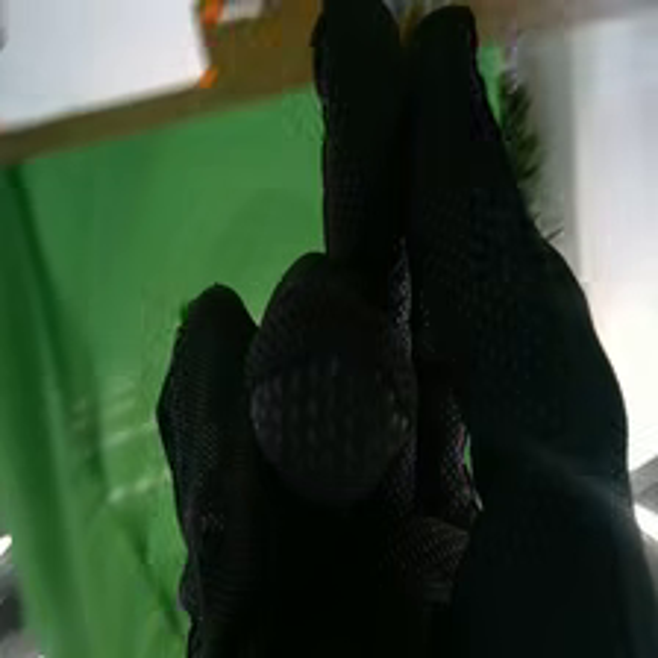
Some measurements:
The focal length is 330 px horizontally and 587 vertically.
(1) Work out how much farther point (259, 57) lies from the camera than point (157, 30) does.
Solution: 6.5 cm.
(2) What depth would a depth sensor at the camera report for point (136, 27)?
Solution: 19.3 cm.
(3) Give me the depth of point (24, 80).
Solution: 20.5 cm.
(4) Give the depth of point (127, 66) relative to the camera.
Solution: 22.1 cm.
